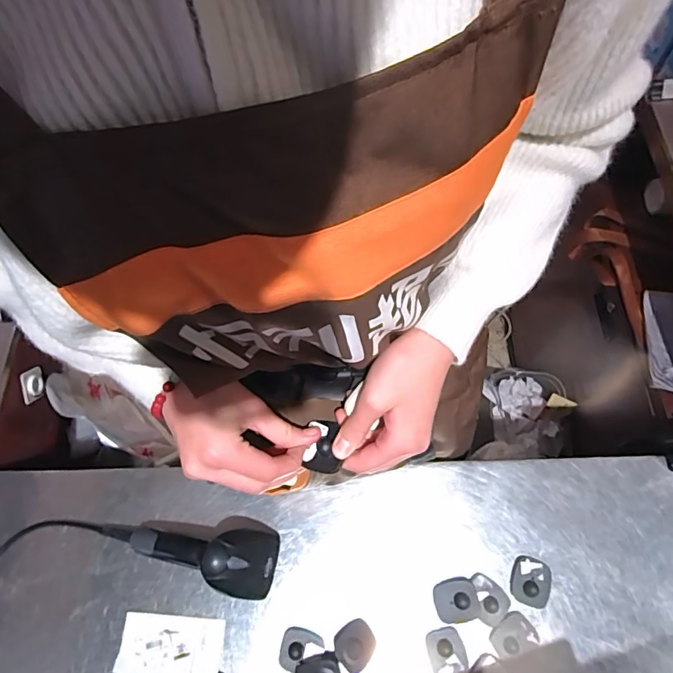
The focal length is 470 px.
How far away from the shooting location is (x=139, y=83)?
0.165 meters

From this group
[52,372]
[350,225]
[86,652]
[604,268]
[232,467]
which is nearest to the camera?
[350,225]

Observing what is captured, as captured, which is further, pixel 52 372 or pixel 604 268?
pixel 604 268

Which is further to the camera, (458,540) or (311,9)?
(458,540)

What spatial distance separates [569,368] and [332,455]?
0.930 m

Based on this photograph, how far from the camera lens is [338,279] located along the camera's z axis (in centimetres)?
21.5

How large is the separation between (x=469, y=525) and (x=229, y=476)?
1.071ft

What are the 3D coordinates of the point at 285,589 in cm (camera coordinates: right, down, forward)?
(-5.7, 27.9, 52.0)

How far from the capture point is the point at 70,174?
18.0 cm

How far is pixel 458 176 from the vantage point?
20.7cm

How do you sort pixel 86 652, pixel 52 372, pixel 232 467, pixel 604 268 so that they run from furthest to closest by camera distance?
pixel 604 268 > pixel 52 372 > pixel 86 652 > pixel 232 467

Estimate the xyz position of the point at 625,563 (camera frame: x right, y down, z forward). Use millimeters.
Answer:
(320, 250, 521)

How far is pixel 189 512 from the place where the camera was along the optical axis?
0.550m

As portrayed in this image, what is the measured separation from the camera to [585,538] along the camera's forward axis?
53.2 centimetres

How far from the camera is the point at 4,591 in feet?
1.725

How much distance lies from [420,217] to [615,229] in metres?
0.886

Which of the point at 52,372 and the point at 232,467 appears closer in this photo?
the point at 232,467

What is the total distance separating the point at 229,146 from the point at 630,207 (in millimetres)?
1054

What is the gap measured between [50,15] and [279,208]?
0.095 m

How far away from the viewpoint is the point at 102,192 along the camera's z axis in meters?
0.185

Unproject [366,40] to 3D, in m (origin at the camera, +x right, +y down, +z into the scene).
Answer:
(0.010, -0.101, 0.162)

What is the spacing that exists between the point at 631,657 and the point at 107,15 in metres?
0.671

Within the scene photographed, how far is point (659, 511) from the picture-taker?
1.780 feet
